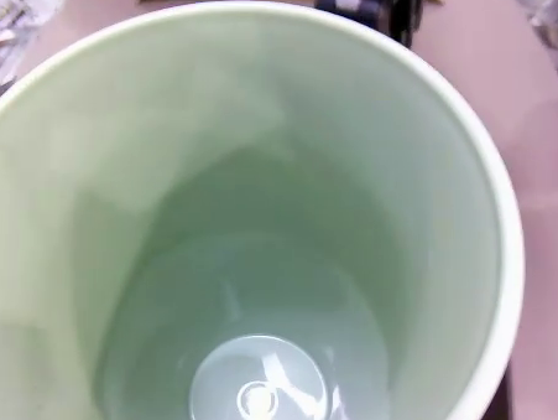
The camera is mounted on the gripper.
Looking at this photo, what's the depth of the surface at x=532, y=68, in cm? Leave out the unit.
40.2
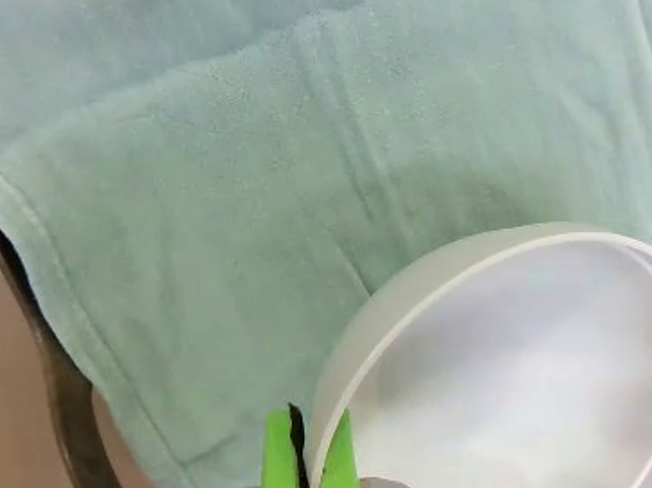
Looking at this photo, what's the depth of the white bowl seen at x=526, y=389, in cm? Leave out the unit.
18.8
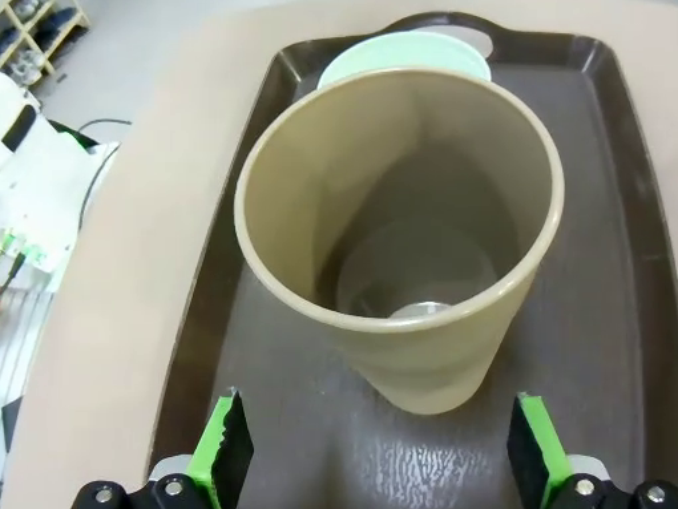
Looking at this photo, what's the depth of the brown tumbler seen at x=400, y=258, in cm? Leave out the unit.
21.9
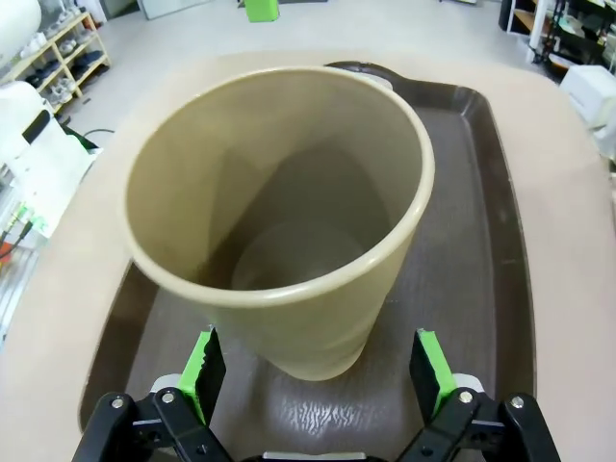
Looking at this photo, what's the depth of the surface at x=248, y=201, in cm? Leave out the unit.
15.3
